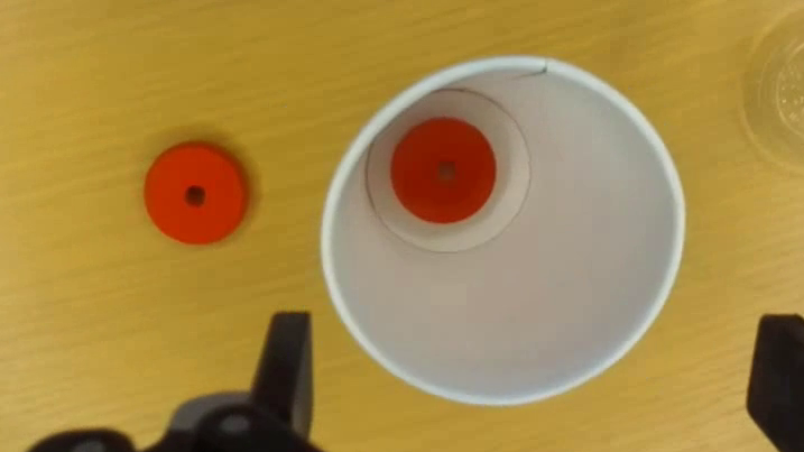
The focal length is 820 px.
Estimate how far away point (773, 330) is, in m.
0.152
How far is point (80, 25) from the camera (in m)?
0.286
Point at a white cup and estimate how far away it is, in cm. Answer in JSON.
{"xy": [498, 304], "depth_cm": 25.6}
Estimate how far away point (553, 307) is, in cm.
24.1
